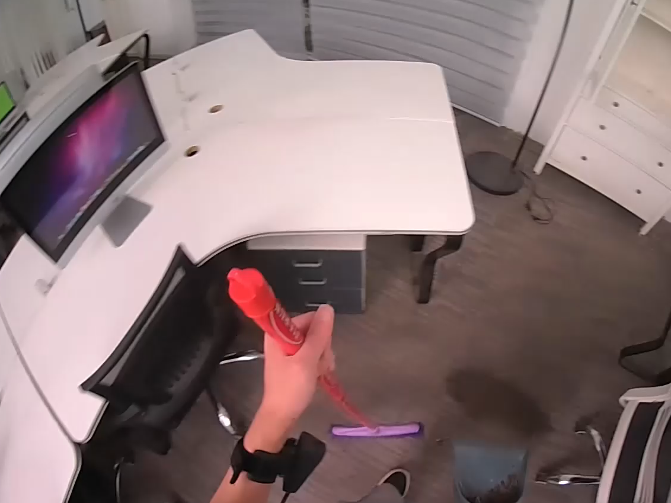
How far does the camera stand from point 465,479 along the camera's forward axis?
3.049ft

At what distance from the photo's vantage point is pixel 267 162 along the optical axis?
3.778ft

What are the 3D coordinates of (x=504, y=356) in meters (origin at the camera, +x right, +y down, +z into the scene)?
(0.738, 0.457, 1.436)

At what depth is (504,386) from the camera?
133.8 cm

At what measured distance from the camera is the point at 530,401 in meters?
1.29

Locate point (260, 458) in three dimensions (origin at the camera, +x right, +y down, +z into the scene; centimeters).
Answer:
(-8.4, 19.3, 31.0)

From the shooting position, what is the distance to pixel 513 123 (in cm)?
221.8

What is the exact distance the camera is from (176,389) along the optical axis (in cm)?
93.5

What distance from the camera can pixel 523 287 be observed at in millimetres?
1633

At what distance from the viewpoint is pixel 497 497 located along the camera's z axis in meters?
0.87

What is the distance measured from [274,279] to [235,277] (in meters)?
1.40

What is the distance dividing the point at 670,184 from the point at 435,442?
188.3 cm

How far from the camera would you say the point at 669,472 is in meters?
0.49

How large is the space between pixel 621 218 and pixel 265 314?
227.9 centimetres

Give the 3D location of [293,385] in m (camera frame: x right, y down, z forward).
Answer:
(-0.041, 0.114, 0.303)

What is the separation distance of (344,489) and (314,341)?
1.23 metres
